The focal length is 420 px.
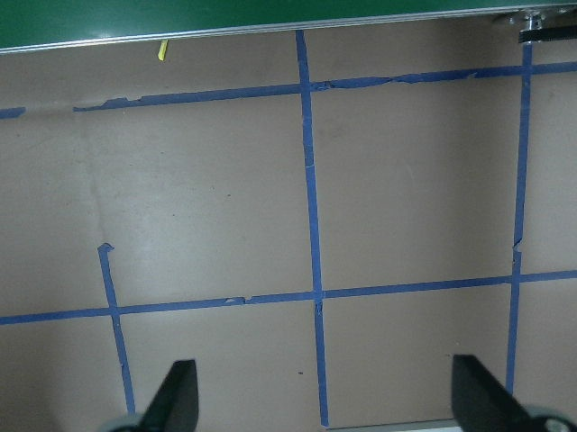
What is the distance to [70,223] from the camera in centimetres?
47.7

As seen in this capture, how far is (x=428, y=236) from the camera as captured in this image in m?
0.49

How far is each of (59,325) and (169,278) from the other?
15.0cm

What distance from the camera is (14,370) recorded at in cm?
52.1

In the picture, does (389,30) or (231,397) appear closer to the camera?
(389,30)

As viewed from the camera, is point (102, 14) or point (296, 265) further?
point (296, 265)

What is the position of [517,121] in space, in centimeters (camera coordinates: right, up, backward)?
(25.0, 10.4, -46.1)

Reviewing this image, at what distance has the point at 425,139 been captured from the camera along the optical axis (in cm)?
46.3

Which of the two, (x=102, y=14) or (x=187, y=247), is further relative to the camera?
(x=187, y=247)

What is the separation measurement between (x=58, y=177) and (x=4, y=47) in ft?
0.47

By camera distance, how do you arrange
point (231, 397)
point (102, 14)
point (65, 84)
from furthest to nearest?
point (231, 397), point (65, 84), point (102, 14)

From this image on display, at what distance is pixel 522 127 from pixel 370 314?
276 mm

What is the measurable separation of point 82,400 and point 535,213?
1.984 feet

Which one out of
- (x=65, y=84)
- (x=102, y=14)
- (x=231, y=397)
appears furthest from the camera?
(x=231, y=397)

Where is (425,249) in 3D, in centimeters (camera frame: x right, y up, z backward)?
(15.7, -4.1, -49.4)

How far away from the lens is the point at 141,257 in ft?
1.60

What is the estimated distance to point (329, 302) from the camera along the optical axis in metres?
0.51

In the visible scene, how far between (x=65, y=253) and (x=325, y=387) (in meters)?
0.36

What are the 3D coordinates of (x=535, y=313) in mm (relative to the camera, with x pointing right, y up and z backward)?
(303, -122, -517)

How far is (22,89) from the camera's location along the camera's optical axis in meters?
0.44

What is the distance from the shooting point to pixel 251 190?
18.62 inches

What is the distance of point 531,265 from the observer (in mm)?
501

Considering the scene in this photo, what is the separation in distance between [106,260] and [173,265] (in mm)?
78
